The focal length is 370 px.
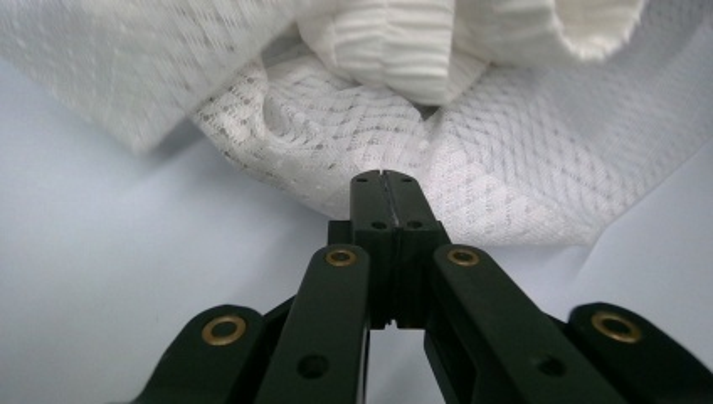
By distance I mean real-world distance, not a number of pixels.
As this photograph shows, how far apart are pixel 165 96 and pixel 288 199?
53 mm

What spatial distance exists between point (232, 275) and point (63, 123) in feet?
0.297

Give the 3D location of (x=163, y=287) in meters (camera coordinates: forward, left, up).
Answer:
(0.120, 0.064, -0.028)

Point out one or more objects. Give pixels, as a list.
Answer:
- cuff (396,51)

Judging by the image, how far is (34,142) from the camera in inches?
5.30

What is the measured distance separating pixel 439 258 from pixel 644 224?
4.78 inches

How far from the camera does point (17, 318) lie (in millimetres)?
112

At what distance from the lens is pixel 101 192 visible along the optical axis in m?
0.130

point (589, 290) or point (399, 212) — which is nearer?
point (399, 212)

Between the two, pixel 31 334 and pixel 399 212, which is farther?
pixel 31 334

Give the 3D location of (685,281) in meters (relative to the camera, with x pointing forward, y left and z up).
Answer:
(0.137, -0.124, -0.030)

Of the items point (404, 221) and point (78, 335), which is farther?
point (78, 335)

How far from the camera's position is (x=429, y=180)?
127mm

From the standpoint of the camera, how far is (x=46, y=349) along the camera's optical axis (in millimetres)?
110

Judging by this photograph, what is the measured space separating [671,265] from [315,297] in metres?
0.149

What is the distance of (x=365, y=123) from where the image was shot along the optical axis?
0.126m

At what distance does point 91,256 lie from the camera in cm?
12.1

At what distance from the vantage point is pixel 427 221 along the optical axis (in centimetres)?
8.2
